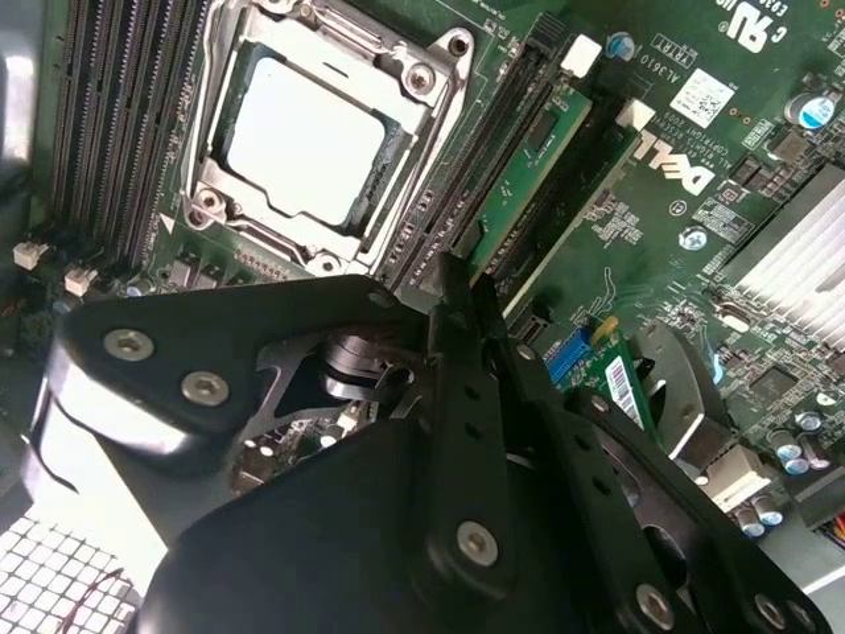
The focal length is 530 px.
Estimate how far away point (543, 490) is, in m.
0.089
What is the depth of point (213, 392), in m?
0.074
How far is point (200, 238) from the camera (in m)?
0.195
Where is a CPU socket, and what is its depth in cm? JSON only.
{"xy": [326, 115], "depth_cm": 15.8}
